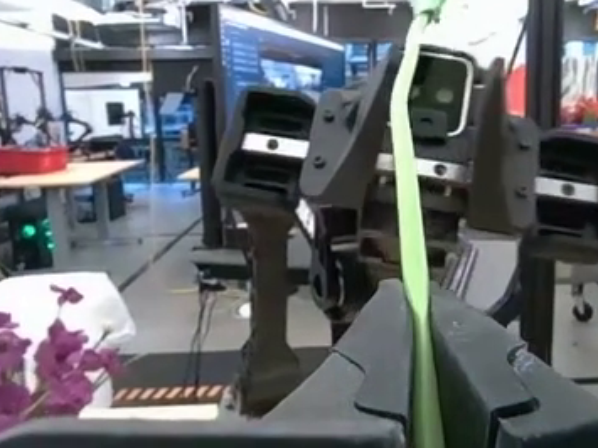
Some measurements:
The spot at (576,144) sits 0.25 m from the camera.
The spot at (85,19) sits 5.61 m from the camera.
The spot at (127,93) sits 5.64 m from the camera.
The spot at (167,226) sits 5.50 m from the camera.
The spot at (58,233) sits 4.81 m from the camera.
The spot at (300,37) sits 1.45 m from the camera.
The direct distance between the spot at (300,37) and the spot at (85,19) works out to 4.90 m.
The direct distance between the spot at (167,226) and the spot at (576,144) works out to 5.43 m.
